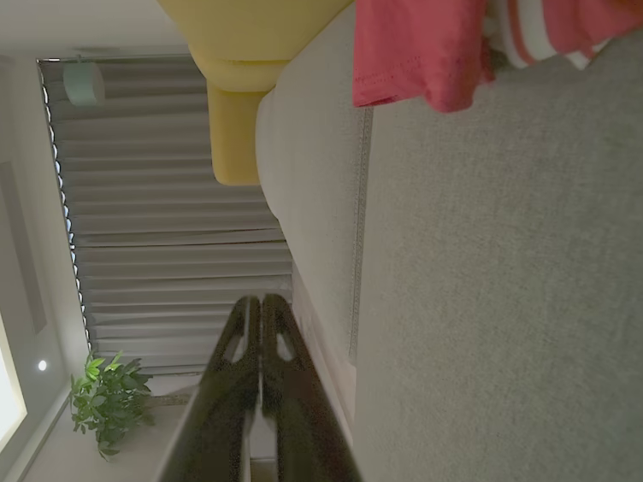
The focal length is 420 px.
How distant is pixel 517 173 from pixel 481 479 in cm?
14.0

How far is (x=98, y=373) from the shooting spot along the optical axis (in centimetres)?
320.4

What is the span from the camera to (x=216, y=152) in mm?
2768

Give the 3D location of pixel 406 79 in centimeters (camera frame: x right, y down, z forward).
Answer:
(4.2, -8.1, 22.7)

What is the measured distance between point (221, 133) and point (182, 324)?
6.750 ft

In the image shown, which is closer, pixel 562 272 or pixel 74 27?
pixel 562 272

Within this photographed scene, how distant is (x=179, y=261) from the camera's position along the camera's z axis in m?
3.741

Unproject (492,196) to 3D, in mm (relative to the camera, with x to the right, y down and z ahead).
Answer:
(74, -19, 199)

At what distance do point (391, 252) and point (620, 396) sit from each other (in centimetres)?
18.8

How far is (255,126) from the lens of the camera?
8.838ft

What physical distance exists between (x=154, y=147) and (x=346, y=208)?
325.6 cm

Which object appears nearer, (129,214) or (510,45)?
(510,45)

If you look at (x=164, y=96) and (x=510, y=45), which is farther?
(x=164, y=96)

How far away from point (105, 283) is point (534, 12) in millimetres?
4119

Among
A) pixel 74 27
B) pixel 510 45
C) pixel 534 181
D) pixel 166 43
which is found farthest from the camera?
pixel 166 43

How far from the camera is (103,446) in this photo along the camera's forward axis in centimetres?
295.2

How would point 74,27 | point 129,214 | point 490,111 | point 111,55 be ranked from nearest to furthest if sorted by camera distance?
point 490,111
point 74,27
point 111,55
point 129,214

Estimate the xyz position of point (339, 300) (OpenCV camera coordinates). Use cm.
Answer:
(2.7, 9.2, 65.2)

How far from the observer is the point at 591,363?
0.488ft

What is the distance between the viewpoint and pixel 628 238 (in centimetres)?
13.8

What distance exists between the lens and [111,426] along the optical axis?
3.043 metres

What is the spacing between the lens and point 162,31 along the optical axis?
92.69 inches

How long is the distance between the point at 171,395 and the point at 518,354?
3.758 meters
